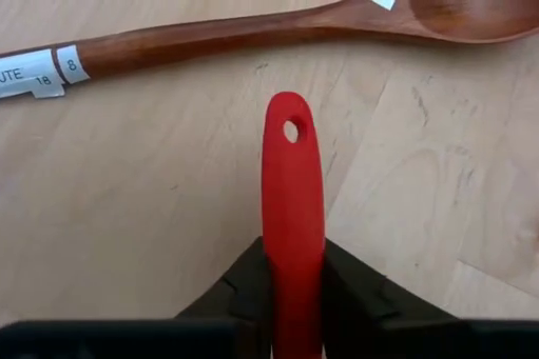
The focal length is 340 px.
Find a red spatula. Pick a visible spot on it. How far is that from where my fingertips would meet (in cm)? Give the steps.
Where the fingertips would meet: at (288, 249), depth ≈ 10.9 cm
Red spatula: at (292, 204), depth ≈ 8.5 cm
Ahead = object depth - fingertip depth = 8.5 - 10.9 = -2.4 cm
Right of the fingertips ≈ -0.1 cm
Down from the fingertips ≈ -1.5 cm
Distance = √(ahead² + right² + down²) = √((-2.4)² + (-0.1)² + (-1.5)²) = 2.8 cm
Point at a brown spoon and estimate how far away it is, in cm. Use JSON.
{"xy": [459, 21], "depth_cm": 11.6}
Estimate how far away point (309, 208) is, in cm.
8.6
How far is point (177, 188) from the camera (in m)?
0.113
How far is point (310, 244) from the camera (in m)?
0.086
